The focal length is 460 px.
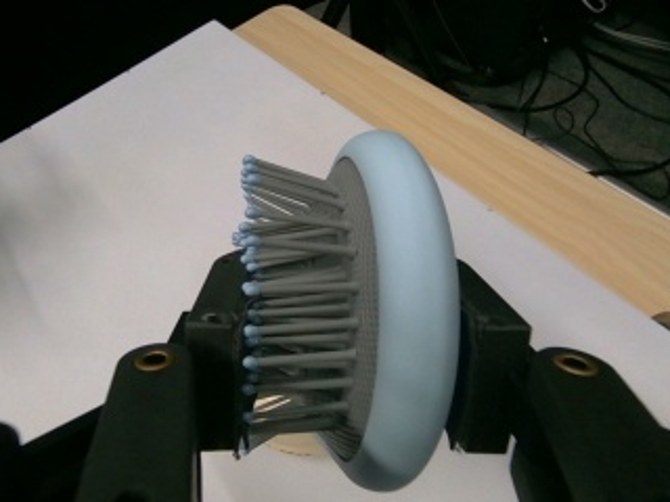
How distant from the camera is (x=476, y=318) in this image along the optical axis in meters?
0.077

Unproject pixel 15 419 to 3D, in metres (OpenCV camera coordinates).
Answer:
(-0.224, 0.119, 0.297)

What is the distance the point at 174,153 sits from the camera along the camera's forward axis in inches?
16.61

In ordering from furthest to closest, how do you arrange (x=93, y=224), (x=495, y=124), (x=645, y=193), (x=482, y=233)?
(x=645, y=193)
(x=495, y=124)
(x=93, y=224)
(x=482, y=233)

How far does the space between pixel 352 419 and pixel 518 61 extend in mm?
1505

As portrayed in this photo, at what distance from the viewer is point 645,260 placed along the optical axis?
352mm

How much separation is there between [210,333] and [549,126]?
145.5 centimetres

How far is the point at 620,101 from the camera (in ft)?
4.459

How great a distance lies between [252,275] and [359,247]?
0.021 metres

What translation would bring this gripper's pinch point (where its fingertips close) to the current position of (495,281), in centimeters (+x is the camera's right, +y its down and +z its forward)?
(11.3, 1.5, 21.5)

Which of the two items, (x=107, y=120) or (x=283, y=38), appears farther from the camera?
(x=283, y=38)

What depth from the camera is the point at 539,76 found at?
4.736 feet

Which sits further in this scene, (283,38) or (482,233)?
(283,38)

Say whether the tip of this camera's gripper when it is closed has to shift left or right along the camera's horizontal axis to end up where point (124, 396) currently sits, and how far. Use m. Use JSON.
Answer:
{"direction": "left", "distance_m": 0.026}

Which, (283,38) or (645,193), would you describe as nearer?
(283,38)

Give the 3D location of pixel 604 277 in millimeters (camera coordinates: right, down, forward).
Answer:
(193, 19, 348)

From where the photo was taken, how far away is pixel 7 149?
44.8cm

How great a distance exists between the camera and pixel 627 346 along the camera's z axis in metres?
0.298

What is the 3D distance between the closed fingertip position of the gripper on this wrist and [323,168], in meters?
0.293

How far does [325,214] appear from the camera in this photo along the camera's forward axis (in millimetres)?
92

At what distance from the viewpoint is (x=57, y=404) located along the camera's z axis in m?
0.300

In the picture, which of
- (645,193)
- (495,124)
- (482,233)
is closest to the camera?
(482,233)

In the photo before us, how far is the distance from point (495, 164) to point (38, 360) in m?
0.403

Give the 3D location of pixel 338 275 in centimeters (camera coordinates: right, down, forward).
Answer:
(0.0, 0.4, 8.5)

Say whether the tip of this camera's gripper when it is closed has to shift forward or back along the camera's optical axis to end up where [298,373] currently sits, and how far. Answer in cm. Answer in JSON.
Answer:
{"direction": "back", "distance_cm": 3.1}

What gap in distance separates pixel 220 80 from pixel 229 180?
145 mm

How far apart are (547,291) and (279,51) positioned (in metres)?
0.389
